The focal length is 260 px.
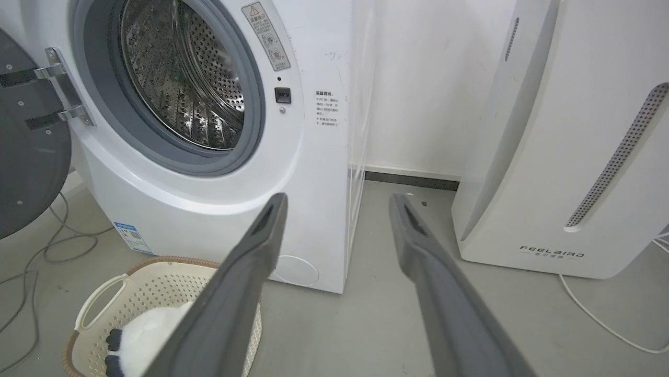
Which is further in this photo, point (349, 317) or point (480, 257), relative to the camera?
point (480, 257)

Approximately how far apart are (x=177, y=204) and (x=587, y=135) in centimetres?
78.7

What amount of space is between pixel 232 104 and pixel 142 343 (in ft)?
1.86

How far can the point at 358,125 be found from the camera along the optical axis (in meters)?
0.47

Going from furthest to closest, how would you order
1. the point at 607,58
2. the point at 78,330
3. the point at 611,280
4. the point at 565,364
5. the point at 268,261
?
the point at 611,280
the point at 565,364
the point at 78,330
the point at 607,58
the point at 268,261

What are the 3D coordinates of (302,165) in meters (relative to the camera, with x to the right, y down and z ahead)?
(-0.046, -0.035, 0.405)

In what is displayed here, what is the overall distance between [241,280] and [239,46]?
0.35 metres

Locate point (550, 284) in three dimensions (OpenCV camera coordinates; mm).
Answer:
(563, 250, 638)

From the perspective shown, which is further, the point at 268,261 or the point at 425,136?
the point at 425,136

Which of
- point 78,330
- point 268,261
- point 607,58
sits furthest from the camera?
point 78,330

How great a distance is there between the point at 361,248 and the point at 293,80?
536 mm

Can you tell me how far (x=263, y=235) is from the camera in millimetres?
87

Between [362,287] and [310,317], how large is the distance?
14.7cm

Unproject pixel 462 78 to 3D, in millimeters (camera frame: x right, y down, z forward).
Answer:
(372, -310, 722)

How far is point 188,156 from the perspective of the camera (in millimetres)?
519

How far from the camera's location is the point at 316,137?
37.1 cm

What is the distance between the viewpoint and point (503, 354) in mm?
54

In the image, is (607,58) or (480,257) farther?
(480,257)

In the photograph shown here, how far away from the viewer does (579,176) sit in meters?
0.47

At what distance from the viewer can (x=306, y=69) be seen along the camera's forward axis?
0.32 m

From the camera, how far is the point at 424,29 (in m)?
0.68

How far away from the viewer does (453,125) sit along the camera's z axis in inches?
31.76

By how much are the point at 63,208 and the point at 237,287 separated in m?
1.28
